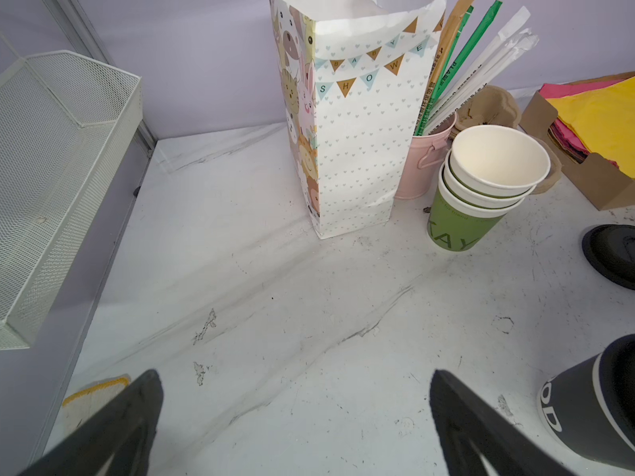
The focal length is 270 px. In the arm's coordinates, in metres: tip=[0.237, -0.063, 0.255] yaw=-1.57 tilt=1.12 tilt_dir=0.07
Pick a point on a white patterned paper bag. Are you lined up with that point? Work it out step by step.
White patterned paper bag: pixel (355, 65)
Spot straight below the gripper: (324, 431)
Error right in the image ≈ 0.051 m
Error up in the image ≈ 0.228 m
Image right, in the arm's axes = (cos(yaw), sin(yaw)) = (cos(-1.57), sin(-1.57)) = (0.001, -1.000)
Image up, in the arm's axes = (-sin(yaw), cos(yaw)) = (1.000, 0.001)
Move = error right × image right + error up × image up = 0.051 × (0.001, -1.000) + 0.228 × (1.000, 0.001) = (0.228, -0.051) m
New position = tip + move = (0.237, -0.063) + (0.228, -0.051) = (0.465, -0.114) m
Distance to move = √(0.228² + (-0.051)²) = 0.234 m
Lined up (within 0.02 m)? 0.234 ≥ 0.02, so no
